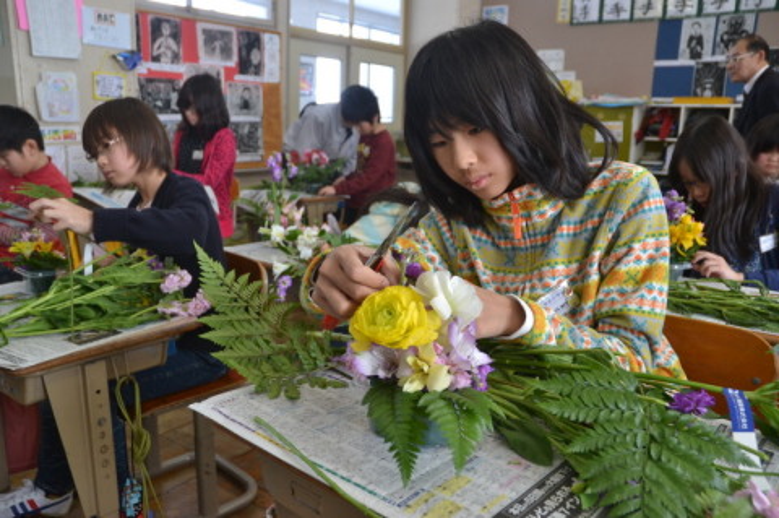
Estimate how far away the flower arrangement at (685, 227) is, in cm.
202.5
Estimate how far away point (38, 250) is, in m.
1.866
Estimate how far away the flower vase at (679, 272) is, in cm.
202.1
